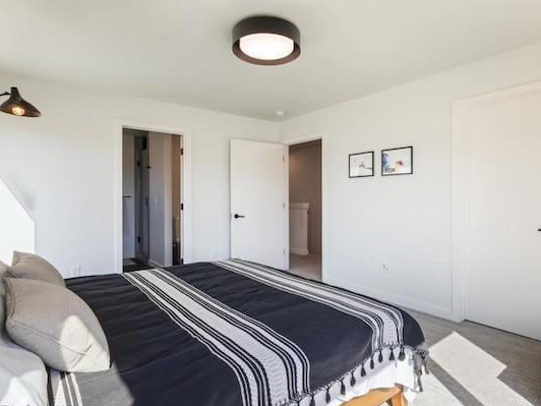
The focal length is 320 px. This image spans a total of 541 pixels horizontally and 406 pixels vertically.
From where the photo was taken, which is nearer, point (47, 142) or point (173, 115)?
point (47, 142)

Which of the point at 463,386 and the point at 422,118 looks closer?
the point at 463,386

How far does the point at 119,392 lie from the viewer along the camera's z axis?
40.6 inches

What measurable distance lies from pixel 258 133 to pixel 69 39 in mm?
2794

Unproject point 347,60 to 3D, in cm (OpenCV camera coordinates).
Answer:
(69, -127, 277)

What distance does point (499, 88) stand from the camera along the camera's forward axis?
8.53ft

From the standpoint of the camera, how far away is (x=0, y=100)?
319cm

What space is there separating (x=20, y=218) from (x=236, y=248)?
94.7 inches

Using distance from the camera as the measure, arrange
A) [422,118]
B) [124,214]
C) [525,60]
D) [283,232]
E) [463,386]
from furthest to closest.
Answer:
[124,214] → [283,232] → [422,118] → [525,60] → [463,386]

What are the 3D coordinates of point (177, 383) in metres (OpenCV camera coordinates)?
(-0.30, 0.59, 1.07)

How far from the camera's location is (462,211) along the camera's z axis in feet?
9.47

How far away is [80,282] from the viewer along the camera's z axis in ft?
7.42

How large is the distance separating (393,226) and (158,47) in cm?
287

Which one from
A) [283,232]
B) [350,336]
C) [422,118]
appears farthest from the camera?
[283,232]

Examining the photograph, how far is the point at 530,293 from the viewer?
2.52 meters

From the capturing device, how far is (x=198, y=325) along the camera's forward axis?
4.91 feet

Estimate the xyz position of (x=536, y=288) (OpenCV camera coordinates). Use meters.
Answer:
(2.19, 0.70, 2.49)

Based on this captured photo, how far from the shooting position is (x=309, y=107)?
426 cm

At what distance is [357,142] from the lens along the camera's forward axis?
3.86m

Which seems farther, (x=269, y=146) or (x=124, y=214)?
(x=124, y=214)

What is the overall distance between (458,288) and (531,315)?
57cm

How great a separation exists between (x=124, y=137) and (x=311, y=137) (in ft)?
12.6

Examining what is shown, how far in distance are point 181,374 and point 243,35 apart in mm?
1990
